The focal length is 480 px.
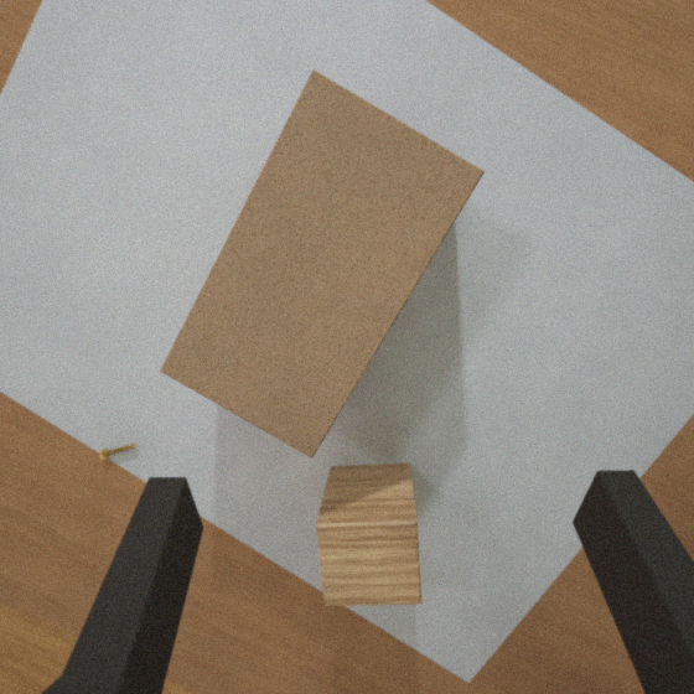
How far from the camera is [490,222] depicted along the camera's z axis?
29.5 centimetres

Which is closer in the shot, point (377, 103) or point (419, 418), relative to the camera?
point (377, 103)

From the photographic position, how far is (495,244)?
297 mm

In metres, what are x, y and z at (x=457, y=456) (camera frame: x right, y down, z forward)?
(0.075, 0.074, 0.321)

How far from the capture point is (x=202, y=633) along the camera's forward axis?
35.9 cm

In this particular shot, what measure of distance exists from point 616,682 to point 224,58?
0.496 meters

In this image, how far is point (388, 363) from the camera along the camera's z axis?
31.4cm

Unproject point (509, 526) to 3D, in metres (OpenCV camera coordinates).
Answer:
(0.112, 0.123, 0.327)

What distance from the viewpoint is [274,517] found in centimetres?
33.8

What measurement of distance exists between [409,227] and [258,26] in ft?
0.574

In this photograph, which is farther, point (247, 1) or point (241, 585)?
point (241, 585)

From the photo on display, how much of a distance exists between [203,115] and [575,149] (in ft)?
0.743

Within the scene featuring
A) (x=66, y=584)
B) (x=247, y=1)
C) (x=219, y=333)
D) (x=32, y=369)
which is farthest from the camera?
(x=66, y=584)

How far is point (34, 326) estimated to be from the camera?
1.072ft

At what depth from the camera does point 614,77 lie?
0.907 ft

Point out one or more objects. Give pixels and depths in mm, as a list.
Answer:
- bolt (107,452): 333 mm
- block (369,537): 253 mm
- box (319,264): 219 mm

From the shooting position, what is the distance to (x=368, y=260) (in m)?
0.217

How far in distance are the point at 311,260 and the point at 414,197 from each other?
2.11 inches
